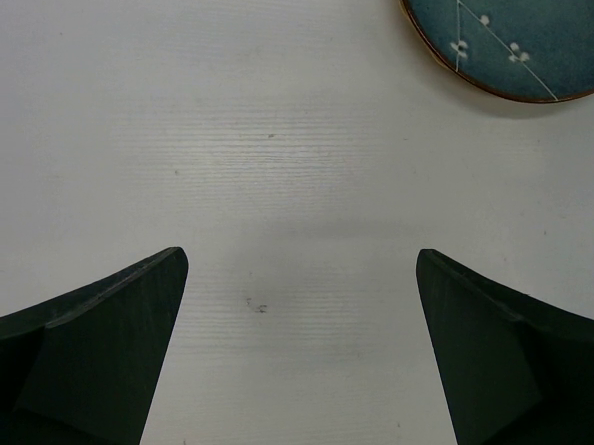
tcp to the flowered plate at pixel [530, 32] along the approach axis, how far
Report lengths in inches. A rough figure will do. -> 8in
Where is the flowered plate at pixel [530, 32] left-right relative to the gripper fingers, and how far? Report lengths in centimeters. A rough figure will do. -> Right 16cm
